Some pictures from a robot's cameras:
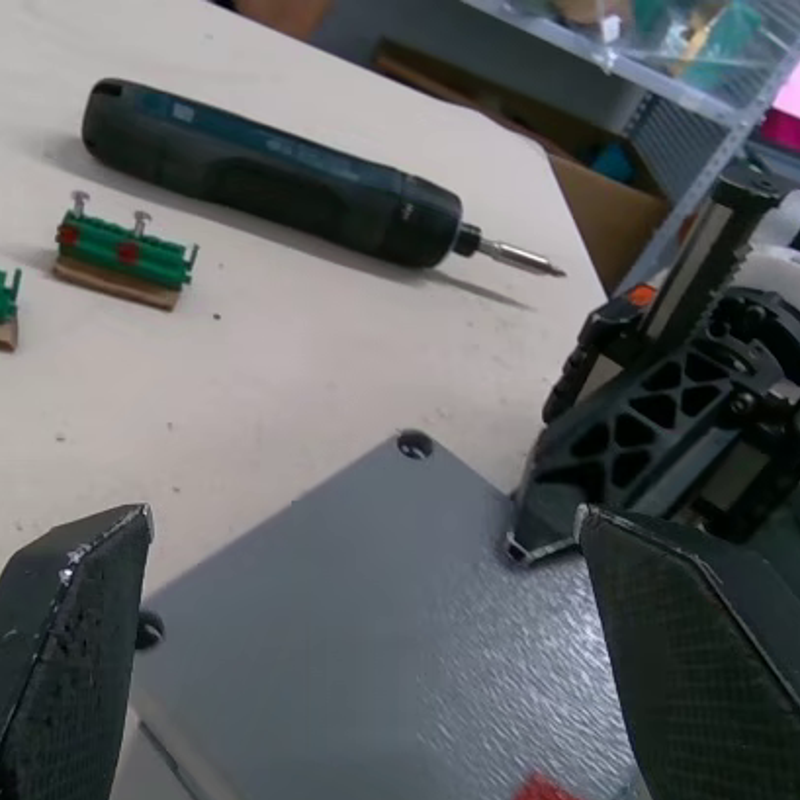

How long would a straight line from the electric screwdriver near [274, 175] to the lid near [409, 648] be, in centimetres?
25.6
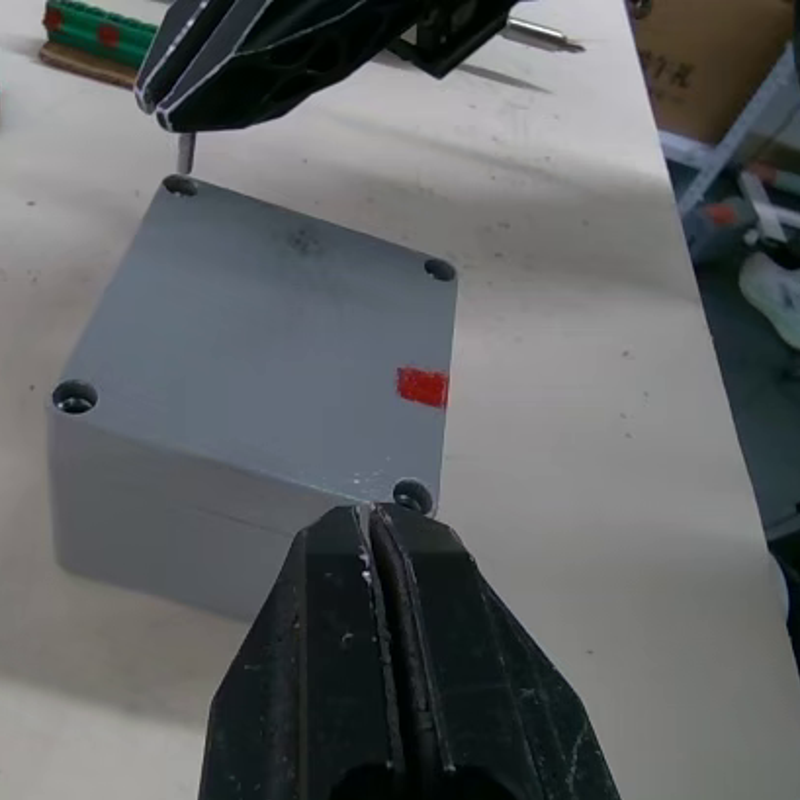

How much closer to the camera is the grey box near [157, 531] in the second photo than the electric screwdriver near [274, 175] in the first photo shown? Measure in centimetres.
17.4
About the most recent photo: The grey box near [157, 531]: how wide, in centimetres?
7.1
